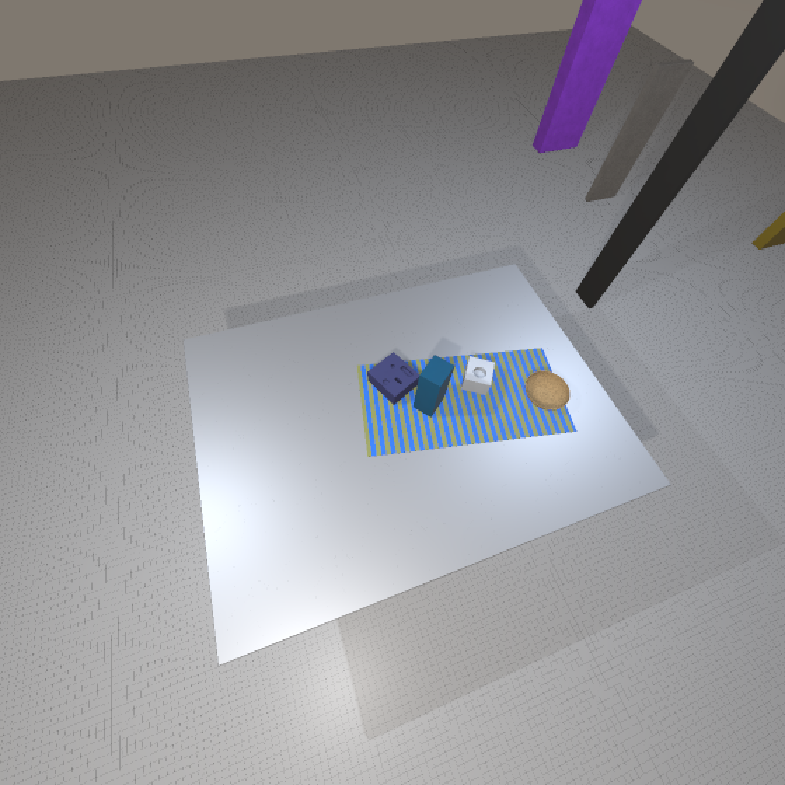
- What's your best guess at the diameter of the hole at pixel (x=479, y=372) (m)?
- about 0.04 meters
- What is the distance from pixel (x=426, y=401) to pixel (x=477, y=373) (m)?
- about 0.21 meters
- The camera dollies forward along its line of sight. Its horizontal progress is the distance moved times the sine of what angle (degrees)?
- about 29 deg
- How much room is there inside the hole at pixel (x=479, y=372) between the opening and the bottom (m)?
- about 0.02 meters
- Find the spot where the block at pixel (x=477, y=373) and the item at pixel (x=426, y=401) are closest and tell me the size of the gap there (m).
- about 0.07 meters
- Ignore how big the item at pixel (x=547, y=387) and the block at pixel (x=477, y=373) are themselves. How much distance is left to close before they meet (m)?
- about 0.11 meters
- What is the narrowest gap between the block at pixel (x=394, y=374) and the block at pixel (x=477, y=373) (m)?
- about 0.14 meters
